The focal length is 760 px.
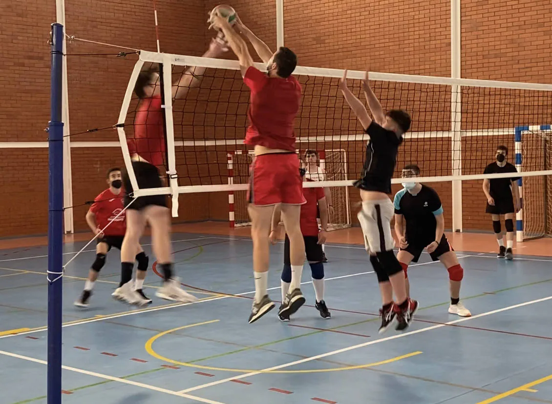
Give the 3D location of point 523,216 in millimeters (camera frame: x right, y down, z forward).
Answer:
(4938, 288, 15086)

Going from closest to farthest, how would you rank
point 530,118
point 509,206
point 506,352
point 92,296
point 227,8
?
point 227,8 < point 506,352 < point 92,296 < point 509,206 < point 530,118

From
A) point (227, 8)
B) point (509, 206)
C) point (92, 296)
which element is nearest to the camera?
point (227, 8)

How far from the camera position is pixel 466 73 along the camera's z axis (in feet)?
52.0

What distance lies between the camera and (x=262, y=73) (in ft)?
17.6

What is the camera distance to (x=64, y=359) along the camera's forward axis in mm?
6312

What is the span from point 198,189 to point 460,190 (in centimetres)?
1134

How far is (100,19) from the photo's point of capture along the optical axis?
18.1m

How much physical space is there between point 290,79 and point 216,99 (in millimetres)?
13548

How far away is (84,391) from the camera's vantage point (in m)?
5.40

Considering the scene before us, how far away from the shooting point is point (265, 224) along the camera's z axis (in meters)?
5.54

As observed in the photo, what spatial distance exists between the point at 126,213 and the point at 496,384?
363cm

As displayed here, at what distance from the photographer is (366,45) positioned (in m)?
17.2

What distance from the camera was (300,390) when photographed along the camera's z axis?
17.4 ft

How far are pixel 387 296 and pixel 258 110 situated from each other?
1.88 meters

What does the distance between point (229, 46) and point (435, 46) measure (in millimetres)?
11393

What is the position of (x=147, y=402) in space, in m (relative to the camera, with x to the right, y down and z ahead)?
(-0.87, 1.36, 5.12)

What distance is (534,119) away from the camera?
599 inches

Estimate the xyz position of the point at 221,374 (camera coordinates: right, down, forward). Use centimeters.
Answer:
(-42, 132, 576)

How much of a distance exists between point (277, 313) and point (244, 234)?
29.4ft

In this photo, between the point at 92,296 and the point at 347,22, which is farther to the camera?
the point at 347,22

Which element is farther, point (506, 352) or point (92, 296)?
point (92, 296)
